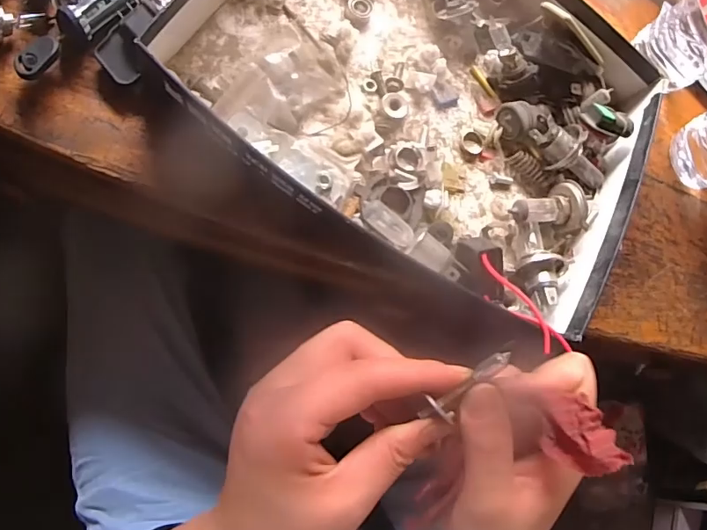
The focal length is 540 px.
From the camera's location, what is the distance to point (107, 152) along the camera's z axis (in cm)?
30.7

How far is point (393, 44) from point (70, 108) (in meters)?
0.231

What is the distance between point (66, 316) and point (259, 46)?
1.179 feet

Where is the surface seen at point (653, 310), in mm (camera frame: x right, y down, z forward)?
(242, 45, 397)

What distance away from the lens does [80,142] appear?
30.3cm

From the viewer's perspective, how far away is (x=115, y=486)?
1.496 feet

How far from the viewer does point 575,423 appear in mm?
209

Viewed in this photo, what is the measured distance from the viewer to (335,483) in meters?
0.212

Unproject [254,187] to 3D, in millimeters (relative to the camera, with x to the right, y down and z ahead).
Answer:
(-61, -45, 324)

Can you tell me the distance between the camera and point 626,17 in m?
0.455

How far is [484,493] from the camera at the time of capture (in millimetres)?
223

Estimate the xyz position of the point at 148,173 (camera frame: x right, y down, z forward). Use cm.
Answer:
(-12.9, -5.2, 31.8)

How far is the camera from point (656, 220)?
41.5 centimetres

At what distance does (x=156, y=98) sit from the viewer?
317mm
